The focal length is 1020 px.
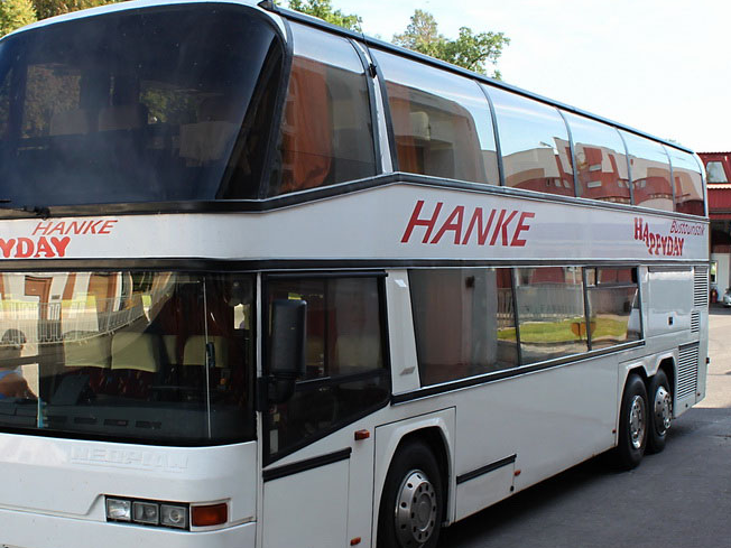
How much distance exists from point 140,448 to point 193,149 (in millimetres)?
1564

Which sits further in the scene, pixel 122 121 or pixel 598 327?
pixel 598 327

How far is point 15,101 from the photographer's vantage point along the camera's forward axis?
5.88 m

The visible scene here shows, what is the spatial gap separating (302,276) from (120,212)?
41.9 inches

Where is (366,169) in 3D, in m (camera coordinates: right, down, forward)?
(0.00, -0.65, 6.35)

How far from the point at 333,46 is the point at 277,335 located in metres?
2.12

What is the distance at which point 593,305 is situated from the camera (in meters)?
9.95

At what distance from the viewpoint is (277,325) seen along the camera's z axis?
509cm

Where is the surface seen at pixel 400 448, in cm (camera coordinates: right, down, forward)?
(23, 113, 661)

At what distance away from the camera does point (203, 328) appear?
514 cm

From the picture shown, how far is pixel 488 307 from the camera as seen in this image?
7.83 m

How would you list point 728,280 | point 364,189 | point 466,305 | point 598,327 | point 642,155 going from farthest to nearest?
point 728,280 > point 642,155 > point 598,327 > point 466,305 > point 364,189

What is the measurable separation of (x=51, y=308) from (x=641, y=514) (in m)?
5.62

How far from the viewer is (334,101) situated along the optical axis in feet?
20.1

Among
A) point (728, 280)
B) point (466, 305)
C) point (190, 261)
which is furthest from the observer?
point (728, 280)

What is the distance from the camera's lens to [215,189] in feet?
16.9

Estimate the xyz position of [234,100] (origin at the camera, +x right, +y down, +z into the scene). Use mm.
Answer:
(-694, -924, 5389)

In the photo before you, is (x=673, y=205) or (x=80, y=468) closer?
(x=80, y=468)

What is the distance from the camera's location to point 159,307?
5174 mm

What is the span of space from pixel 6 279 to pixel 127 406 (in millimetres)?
1041

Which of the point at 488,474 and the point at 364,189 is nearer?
the point at 364,189

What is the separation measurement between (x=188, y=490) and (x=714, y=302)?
56.5m

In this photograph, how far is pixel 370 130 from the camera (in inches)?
255
